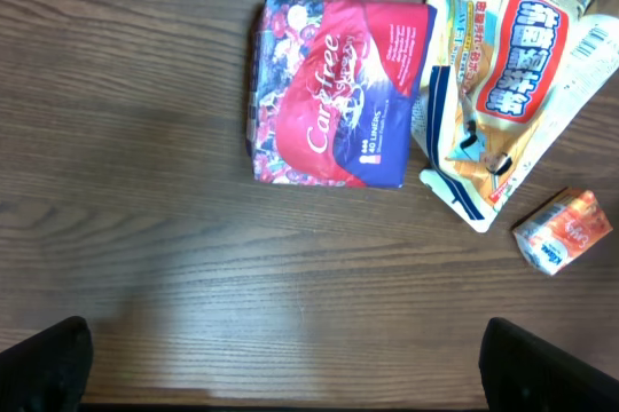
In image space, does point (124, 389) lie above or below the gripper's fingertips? below
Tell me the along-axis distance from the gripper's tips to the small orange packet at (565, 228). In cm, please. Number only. 23.7
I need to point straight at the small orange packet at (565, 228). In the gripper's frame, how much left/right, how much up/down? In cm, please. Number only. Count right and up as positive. 27.2, -10.1
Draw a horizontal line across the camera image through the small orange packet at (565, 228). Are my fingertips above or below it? below
